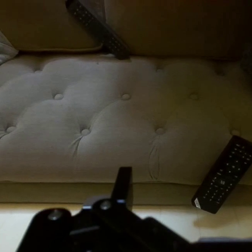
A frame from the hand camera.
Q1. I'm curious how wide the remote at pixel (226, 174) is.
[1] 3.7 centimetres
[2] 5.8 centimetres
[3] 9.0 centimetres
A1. 2

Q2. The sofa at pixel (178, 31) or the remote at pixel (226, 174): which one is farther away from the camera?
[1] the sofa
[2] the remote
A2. 1

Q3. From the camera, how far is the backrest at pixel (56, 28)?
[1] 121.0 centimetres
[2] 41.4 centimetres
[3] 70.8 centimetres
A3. 3

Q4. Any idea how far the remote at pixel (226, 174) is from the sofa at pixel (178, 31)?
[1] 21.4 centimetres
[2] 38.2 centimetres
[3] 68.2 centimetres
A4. 2

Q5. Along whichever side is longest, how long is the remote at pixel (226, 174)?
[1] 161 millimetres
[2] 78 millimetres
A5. 1

